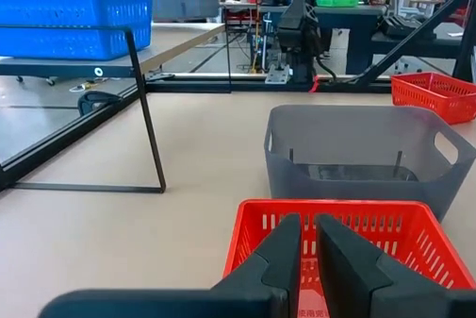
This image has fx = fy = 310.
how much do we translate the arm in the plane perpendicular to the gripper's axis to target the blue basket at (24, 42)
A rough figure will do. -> 31 cm to the left, then 8 cm up
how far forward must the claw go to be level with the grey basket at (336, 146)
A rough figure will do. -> 30 cm
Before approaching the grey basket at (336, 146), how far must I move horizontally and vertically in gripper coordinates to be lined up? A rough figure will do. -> 6 cm to the right, then 5 cm down
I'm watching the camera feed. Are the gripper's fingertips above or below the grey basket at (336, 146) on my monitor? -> below
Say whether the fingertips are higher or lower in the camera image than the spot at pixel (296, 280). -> higher
